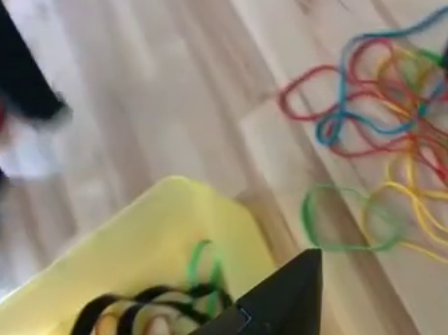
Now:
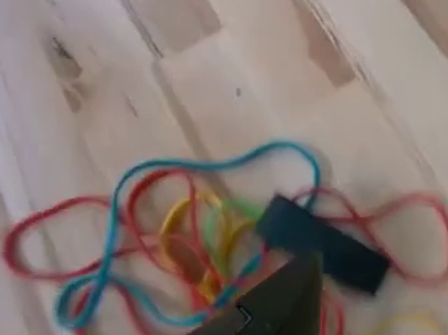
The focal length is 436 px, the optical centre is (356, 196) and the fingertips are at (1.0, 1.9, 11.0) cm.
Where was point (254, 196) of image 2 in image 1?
[434, 46]
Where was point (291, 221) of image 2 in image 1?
out of view
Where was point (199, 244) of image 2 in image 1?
[400, 83]
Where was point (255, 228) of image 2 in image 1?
[440, 61]
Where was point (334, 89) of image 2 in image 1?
out of view
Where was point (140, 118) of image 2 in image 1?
[349, 10]
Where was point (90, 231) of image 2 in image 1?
[327, 87]
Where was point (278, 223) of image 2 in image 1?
out of view
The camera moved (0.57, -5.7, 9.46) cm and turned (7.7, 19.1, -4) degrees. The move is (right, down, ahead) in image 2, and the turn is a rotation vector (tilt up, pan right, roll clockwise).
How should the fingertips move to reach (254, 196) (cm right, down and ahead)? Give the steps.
Match in image 1: (434, 46)
Lens distortion: small
With the camera's turn undone = (434, 46) rotated by (-7.7, -19.1, 4) degrees = (295, 111)
Disparity in y = 111 − 196 = -85 px
Pixels from centre = 111 − 196 = -85 px
Depth = (focal length × move down − pixels from centre × move ahead) ÷ disparity = (436 × (-5.7) − (-85) × 9.46) ÷ (-85) = (-2485.2 − (-804.1)) ÷ (-85) = -1681.1 ÷ (-85) = 19.8 cm
Right of the camera = (x − centre x) × depth ÷ focal length = (254 − 356) × 19.8 ÷ 436 = -4.6 cm
Down from the camera = (y − centre y) × depth ÷ focal length = (196 − 196) × 19.8 ÷ 436 = 0.0 cm
From the fingertips = (right, down, depth) − fingertips = (-4.6, 0.0, 19.8) − (1.0, 1.9, 11.0) = (-5.6, -1.9, 8.8) cm
Between the fingers? no
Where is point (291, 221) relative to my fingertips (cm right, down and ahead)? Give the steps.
Match in image 1: out of view, so can't triangulate
Estimated depth ≈ 17.3 cm
Right of the camera = (x − centre x) × depth ÷ focal length = (291 − 356) × 17.3 ÷ 436 = -2.6 cm
Down from the camera = (y − centre y) × depth ÷ focal length = (221 − 196) × 17.3 ÷ 436 = 1.0 cm
From the fingertips = (right, down, depth) − fingertips = (-2.6, 1.0, 17.3) − (1.0, 1.9, 11.0) = (-3.6, -0.9, 6.3) cm
Between the fingers? no
